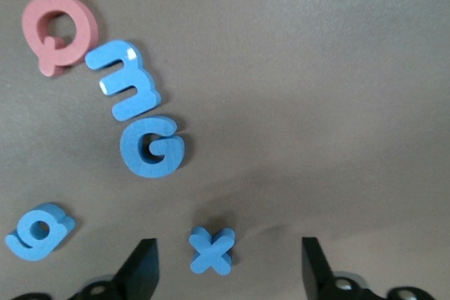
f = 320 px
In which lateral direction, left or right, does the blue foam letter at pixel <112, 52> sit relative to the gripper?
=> left
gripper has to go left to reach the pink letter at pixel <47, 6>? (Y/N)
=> Y
